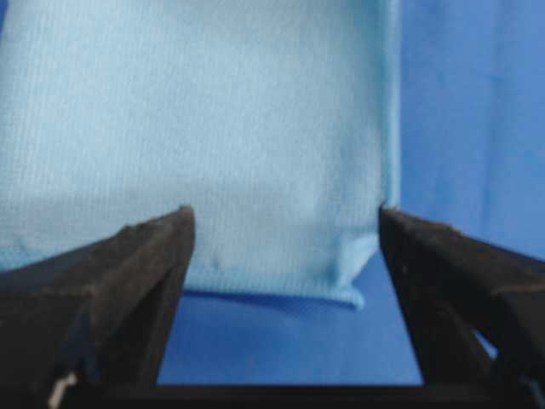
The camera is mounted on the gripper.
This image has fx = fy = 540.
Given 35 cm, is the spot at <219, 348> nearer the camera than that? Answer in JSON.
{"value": true}
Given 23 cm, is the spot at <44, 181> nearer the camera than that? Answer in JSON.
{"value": true}
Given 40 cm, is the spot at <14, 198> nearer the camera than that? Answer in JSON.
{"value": true}
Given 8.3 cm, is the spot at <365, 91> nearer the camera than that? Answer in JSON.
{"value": false}
